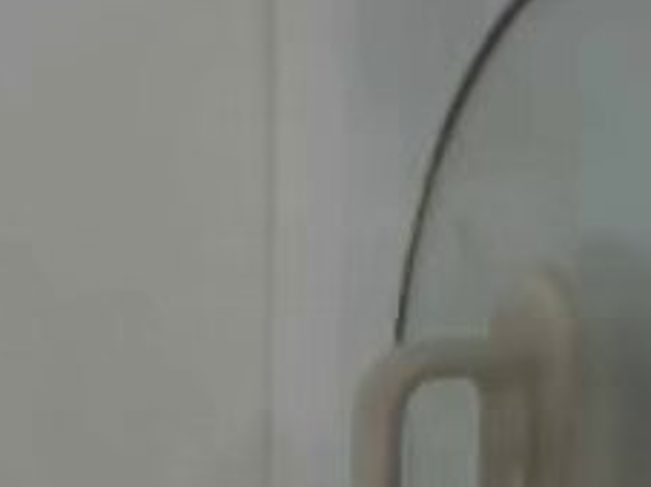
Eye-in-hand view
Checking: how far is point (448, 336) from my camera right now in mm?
326 mm

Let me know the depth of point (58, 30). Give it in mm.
535 mm

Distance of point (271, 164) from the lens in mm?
566 mm

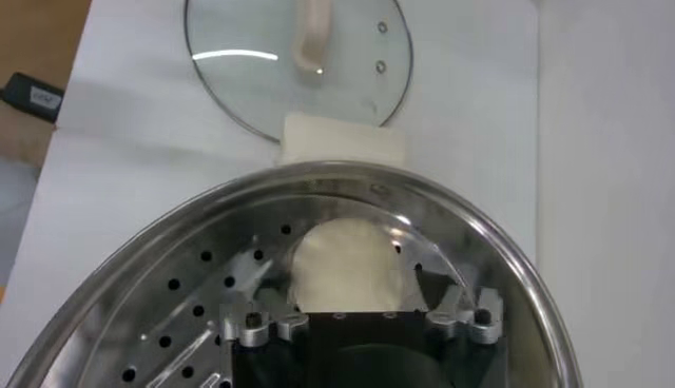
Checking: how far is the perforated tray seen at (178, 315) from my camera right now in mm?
214 mm

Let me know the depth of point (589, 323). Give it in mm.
415 mm

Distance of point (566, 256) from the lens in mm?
456 mm

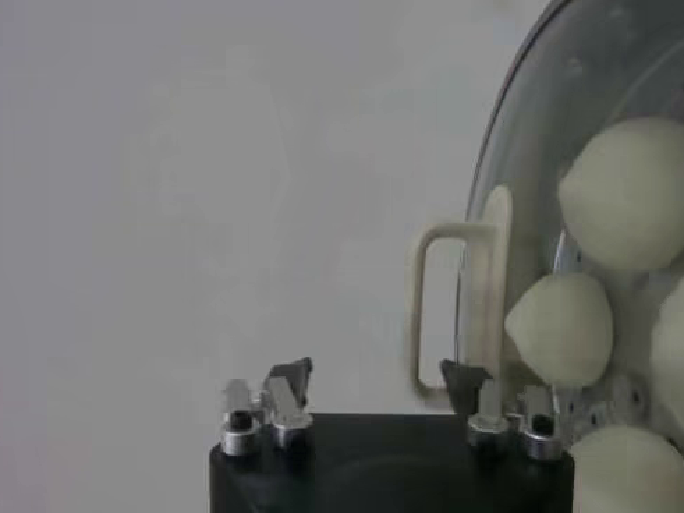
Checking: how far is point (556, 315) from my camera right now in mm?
271 mm

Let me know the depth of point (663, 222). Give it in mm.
214 mm

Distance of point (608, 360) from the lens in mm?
262 mm

